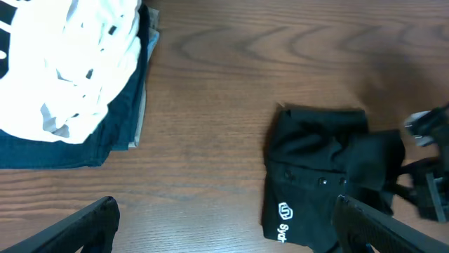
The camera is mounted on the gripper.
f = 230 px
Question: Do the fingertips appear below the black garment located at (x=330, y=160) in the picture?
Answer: Yes.

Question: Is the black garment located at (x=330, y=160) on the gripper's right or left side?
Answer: Right, that's it.

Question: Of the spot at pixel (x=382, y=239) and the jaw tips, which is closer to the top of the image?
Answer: The jaw tips are nearer the top of the image than the spot at pixel (x=382, y=239).

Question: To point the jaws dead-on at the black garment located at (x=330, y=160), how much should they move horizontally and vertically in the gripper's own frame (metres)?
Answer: To center the black garment located at (x=330, y=160) on the tool axis, the gripper moves 0.163 metres right and 0.132 metres down.

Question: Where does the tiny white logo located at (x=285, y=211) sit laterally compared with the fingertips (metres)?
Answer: For the tiny white logo located at (x=285, y=211): 0.093 metres right.

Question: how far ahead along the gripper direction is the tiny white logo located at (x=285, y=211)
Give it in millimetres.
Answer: Roughly 188 millimetres ahead of the tips.

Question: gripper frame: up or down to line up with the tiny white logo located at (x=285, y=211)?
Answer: In the tool frame, the vertical direction toward the tiny white logo located at (x=285, y=211) is down.

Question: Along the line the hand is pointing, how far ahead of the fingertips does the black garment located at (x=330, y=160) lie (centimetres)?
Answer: 22.7 centimetres forward.

